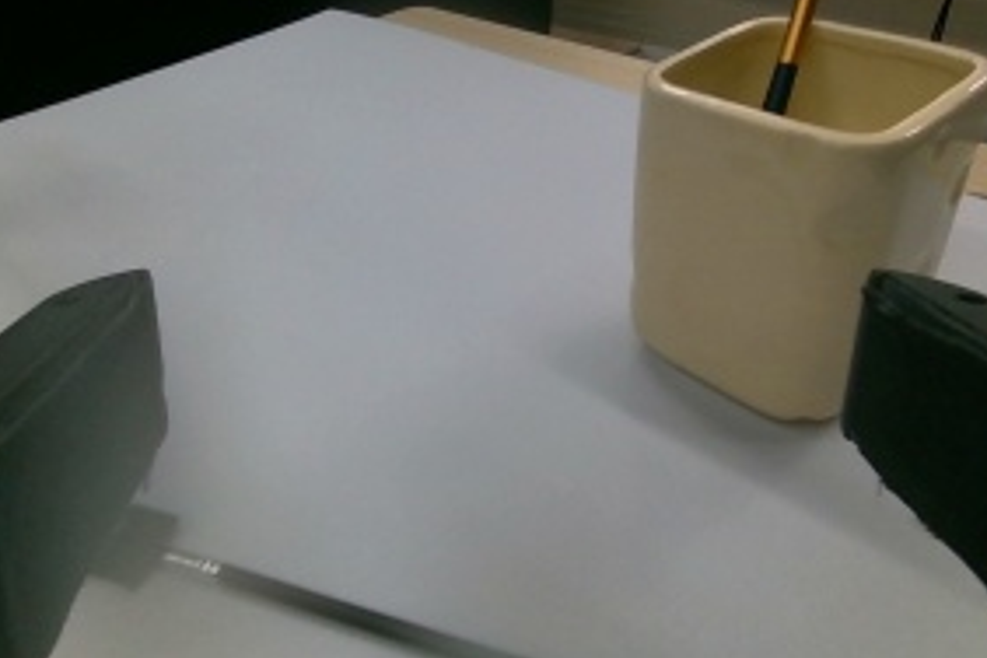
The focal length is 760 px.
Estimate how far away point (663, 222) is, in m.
0.250
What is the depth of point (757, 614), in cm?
20.5
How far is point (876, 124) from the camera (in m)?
0.258
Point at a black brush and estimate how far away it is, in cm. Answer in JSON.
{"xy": [271, 586], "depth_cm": 22.5}
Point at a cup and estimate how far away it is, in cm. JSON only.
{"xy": [796, 208], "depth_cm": 20.9}
